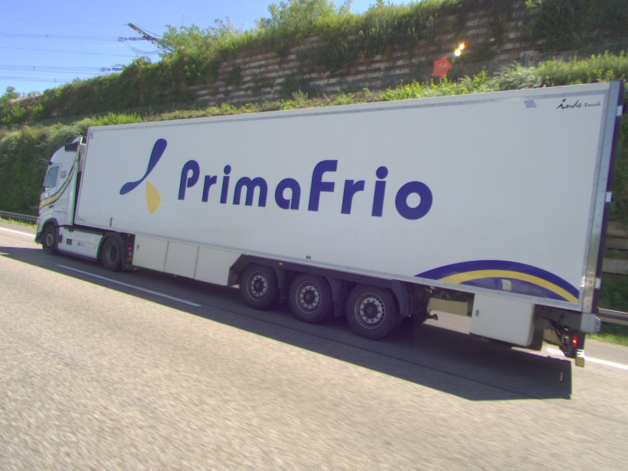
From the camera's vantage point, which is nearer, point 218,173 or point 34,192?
point 218,173

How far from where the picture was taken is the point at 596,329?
5160 millimetres

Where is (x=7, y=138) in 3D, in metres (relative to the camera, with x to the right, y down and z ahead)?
(-32.24, -9.77, 43.50)

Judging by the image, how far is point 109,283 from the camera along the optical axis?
9148 millimetres

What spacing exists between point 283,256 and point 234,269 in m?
1.43

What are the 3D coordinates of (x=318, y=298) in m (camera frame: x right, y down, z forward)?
(0.10, 1.12, 7.16)

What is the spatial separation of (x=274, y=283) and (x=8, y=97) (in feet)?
256

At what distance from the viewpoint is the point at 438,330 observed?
26.0ft

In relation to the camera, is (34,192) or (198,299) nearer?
(198,299)

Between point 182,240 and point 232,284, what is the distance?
1.92 m

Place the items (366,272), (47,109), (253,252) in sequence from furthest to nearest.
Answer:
(47,109) → (253,252) → (366,272)

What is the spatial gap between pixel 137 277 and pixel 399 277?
7.51 metres

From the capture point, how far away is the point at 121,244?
434 inches

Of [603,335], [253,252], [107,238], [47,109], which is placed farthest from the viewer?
[47,109]

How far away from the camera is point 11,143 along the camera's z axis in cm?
4311

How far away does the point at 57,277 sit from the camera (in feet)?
29.9

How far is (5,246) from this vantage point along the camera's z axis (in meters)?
14.5

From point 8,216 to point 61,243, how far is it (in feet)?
83.8

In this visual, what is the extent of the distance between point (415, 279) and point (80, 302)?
5631 millimetres

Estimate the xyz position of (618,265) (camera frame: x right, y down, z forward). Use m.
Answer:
(3.93, 0.37, 4.73)

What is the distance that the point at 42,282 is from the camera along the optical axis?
27.1 ft

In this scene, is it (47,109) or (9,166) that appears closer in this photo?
(9,166)

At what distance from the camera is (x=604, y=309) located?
465cm
